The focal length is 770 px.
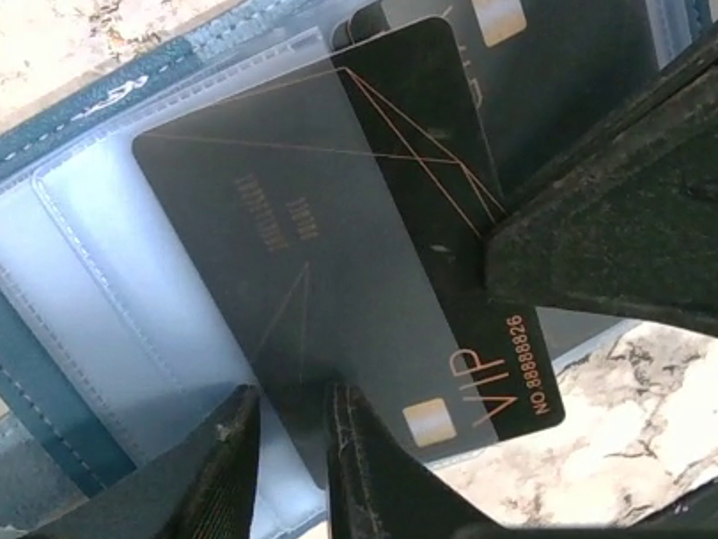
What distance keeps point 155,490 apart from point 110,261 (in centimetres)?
5.2

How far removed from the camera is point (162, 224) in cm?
13.0

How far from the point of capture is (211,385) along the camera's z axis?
14.2 cm

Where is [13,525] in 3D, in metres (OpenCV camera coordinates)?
(-0.064, 0.047, 0.136)

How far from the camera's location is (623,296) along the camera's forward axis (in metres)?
0.12

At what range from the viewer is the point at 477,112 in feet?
0.43

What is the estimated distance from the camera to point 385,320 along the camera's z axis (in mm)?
142

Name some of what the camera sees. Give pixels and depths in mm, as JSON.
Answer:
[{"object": "black VIP card", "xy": [456, 277], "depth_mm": 140}]

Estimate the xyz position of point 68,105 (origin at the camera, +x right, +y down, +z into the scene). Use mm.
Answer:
(-47, -26, 123)

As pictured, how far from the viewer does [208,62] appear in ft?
0.42

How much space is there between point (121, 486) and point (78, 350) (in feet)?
0.16

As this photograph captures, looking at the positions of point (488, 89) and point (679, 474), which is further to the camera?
point (679, 474)

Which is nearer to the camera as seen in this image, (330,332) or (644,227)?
(644,227)

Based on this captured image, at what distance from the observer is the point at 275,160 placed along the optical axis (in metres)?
0.13

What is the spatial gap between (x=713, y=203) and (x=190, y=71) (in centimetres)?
8.3

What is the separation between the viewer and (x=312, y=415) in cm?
15.0

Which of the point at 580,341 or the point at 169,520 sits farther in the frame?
the point at 580,341

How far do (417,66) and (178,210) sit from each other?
46mm
